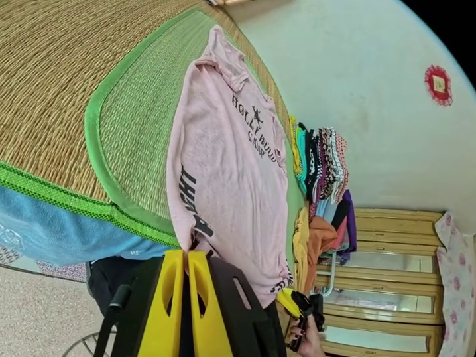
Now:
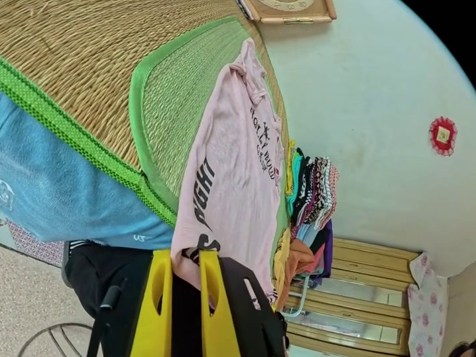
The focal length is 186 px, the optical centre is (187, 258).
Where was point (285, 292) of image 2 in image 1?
[312, 273]
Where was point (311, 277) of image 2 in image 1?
[338, 253]
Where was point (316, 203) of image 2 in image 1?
[328, 177]
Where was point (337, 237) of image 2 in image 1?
[359, 207]
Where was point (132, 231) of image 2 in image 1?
[124, 249]
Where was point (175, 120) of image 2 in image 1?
[138, 141]
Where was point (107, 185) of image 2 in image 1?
[87, 220]
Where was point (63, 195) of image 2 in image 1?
[57, 233]
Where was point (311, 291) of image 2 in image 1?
[341, 268]
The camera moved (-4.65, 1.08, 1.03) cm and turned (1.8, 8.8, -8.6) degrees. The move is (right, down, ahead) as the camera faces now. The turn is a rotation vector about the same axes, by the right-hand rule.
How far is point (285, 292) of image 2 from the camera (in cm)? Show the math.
Same point in image 1: (312, 273)
Lens distortion: too large to triangulate
Depth by eye ≈ 110.3 cm
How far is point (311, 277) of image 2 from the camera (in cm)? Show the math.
Same point in image 1: (338, 253)
Lens distortion: too large to triangulate
Depth by eye ≈ 152.4 cm
